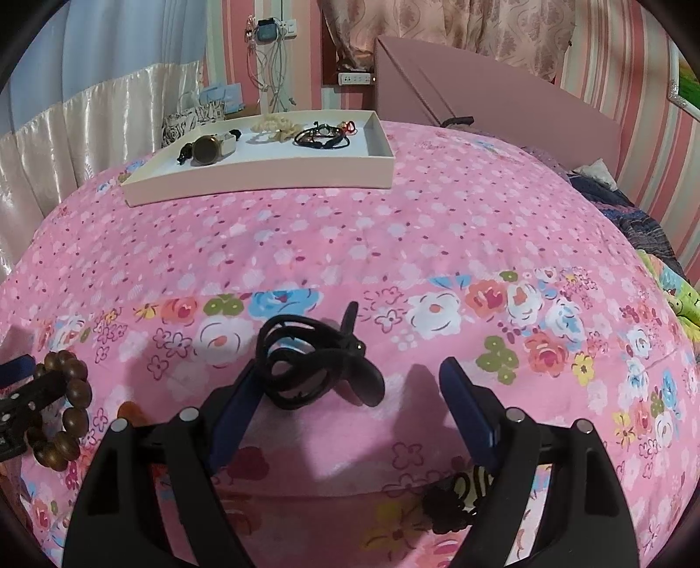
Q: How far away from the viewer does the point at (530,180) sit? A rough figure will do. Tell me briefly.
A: Close to 30 cm.
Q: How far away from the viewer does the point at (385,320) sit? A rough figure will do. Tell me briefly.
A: Close to 15 cm.
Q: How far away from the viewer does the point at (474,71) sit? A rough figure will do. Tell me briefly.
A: Close to 86 cm.
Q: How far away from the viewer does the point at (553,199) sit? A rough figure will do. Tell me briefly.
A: Close to 27 cm.
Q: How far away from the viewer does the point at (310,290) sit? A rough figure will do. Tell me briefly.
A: Close to 16 cm.
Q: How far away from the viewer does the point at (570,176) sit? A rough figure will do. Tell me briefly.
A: Close to 98 cm.
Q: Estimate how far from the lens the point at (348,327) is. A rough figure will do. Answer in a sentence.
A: Its depth is about 13 cm.
